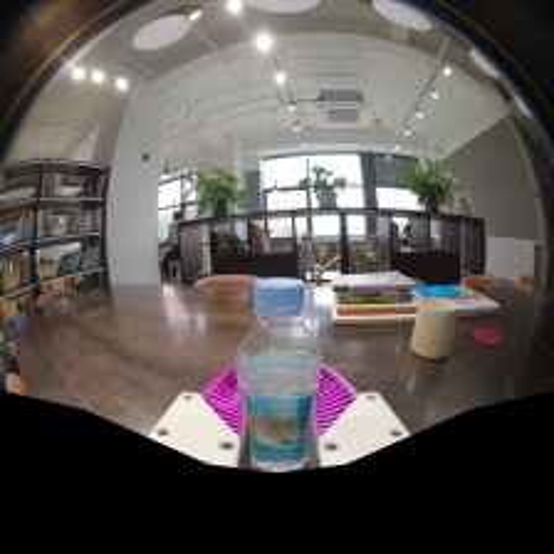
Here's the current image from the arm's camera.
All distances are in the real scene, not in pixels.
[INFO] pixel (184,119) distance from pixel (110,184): 3.29 metres
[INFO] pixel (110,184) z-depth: 1.94 metres
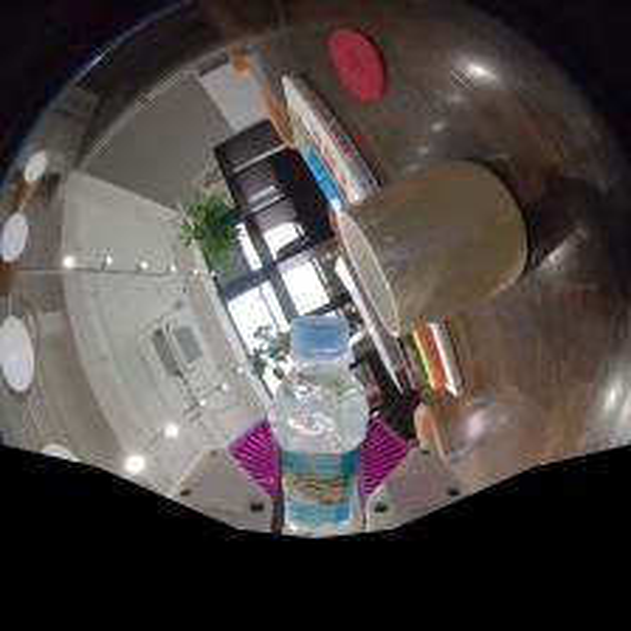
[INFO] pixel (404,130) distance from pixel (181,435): 4.58 metres
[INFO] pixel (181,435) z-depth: 3.37 metres
